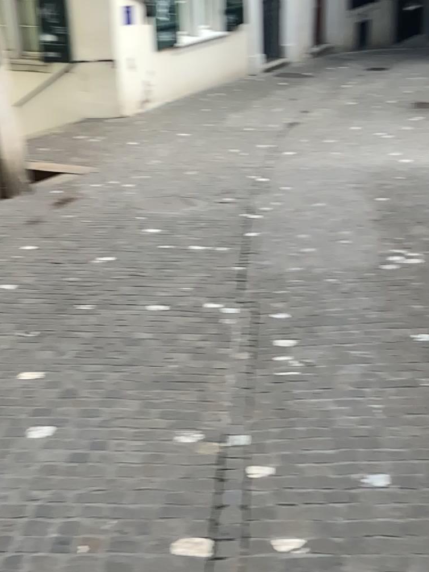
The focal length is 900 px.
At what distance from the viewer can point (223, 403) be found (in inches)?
154

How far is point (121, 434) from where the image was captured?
363cm

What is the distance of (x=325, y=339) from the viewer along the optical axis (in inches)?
183

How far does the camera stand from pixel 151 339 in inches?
186

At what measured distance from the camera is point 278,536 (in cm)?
285

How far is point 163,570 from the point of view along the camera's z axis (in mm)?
2675

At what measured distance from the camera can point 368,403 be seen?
12.6ft

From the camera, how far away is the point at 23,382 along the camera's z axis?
4140mm

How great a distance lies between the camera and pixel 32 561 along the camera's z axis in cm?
271
